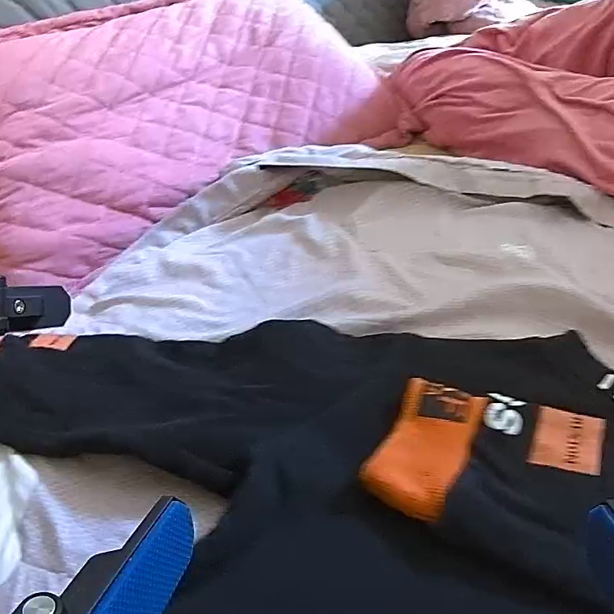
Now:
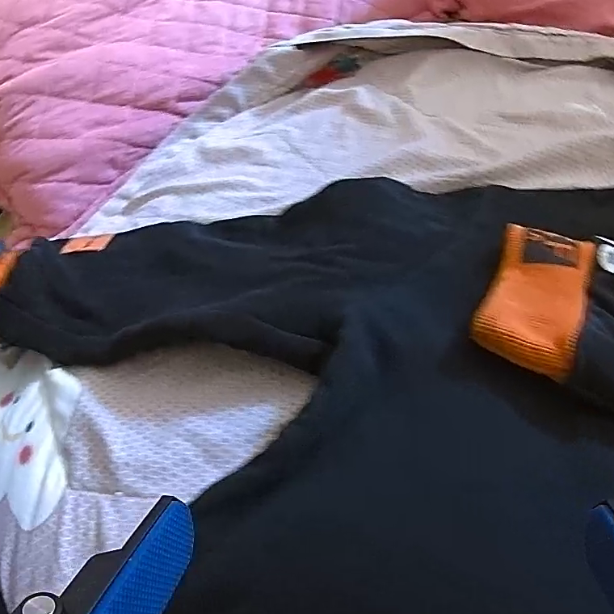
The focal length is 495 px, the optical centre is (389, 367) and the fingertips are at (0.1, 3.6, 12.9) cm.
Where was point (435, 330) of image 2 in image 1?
[331, 472]
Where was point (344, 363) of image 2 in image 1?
[250, 494]
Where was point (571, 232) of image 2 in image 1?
[468, 385]
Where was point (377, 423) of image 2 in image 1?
[271, 548]
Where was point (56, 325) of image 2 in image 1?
[18, 417]
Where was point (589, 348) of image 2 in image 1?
[456, 501]
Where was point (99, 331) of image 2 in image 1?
[54, 427]
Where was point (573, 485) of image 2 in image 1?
out of view
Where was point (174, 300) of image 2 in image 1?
[118, 411]
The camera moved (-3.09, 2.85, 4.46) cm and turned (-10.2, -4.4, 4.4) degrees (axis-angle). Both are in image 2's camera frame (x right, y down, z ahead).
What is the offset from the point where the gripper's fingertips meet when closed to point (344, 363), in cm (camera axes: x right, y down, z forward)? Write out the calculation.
In image 1: (250, 494)
Lens distortion: too large to triangulate
Depth ≈ 21.2 cm
Right of the camera = (x - centre x) * depth / focal length = (344 - 389) * 21.2 / 495 = -1.9 cm
Down from the camera = (y - centre y) * depth / focal length = (363 - 367) * 21.2 / 495 = -0.2 cm
From the fingertips = (right, down, depth) - fingertips = (-1.9, -0.2, 21.2) - (0.1, 3.6, 12.9) = (-2.0, -3.8, 8.3) cm
Between the fingers? no
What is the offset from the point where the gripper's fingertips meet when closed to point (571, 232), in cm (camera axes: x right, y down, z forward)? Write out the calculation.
In image 1: (468, 385)
Lens distortion: too large to triangulate
Depth ≈ 26.7 cm
Right of the camera ≈ 10.6 cm
Down from the camera ≈ -7.9 cm
From the fingertips = (right, down, depth) - fingertips = (10.6, -7.9, 26.7) - (0.1, 3.6, 12.9) = (10.5, -11.5, 13.8) cm
Between the fingers? no
